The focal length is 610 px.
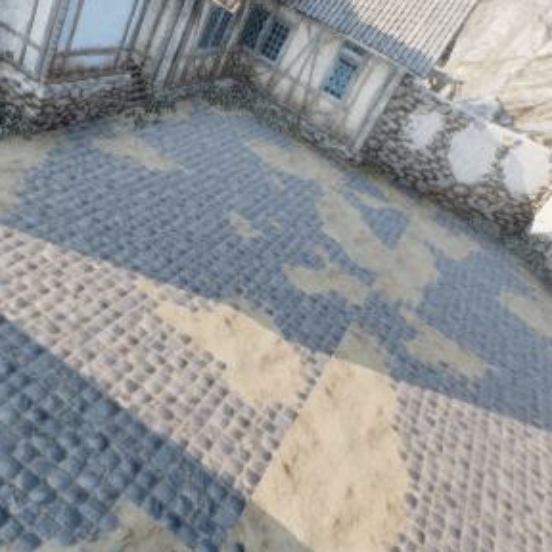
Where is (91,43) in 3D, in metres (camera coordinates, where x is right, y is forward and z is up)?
(-4.03, 12.66, 5.05)

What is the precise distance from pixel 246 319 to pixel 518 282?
10.5 m

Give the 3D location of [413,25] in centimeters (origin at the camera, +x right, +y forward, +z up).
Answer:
(403, 1838, 753)

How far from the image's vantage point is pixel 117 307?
30.8ft

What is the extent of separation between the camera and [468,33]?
45.4 metres

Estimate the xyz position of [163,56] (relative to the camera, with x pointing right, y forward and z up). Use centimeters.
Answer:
(-307, 1603, 595)

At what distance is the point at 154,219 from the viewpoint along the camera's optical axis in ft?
39.0

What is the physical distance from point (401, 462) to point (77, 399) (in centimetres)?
500

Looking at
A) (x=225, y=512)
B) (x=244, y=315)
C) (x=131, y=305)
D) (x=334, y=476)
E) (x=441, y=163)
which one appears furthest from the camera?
(x=441, y=163)

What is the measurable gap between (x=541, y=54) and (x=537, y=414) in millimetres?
30508

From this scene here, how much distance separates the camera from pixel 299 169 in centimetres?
1760

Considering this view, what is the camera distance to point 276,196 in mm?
15402

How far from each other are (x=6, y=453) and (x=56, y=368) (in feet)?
4.72

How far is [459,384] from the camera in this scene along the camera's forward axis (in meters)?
12.3

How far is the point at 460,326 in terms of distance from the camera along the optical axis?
14.3 meters

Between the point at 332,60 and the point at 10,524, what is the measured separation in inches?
651

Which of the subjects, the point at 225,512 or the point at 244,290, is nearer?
the point at 225,512

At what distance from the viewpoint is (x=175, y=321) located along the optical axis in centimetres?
979

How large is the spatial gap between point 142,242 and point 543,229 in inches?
560

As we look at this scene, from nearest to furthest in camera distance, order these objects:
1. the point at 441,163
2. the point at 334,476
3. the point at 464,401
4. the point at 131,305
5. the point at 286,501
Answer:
the point at 286,501 < the point at 334,476 < the point at 131,305 < the point at 464,401 < the point at 441,163

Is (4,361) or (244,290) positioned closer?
(4,361)

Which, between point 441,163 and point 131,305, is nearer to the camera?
point 131,305

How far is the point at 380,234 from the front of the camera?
54.0 ft
